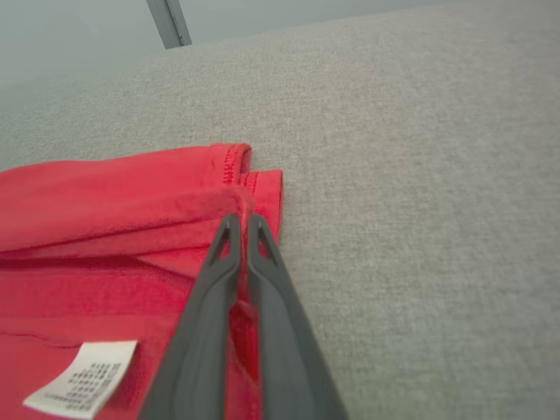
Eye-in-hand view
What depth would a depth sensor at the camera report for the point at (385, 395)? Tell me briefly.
About 0.100 metres from the camera.
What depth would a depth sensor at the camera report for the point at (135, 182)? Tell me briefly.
About 0.146 metres from the camera.
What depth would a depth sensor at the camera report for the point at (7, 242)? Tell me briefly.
About 0.124 metres from the camera.
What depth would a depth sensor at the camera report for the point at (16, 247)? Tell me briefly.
About 0.124 metres from the camera.
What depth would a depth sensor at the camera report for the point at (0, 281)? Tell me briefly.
About 0.124 metres from the camera.
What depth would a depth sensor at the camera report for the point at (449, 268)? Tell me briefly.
About 0.123 metres from the camera.
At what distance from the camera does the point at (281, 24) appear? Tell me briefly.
It's about 0.566 metres away.
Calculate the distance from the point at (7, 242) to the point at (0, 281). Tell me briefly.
Best guess: 0.020 metres.
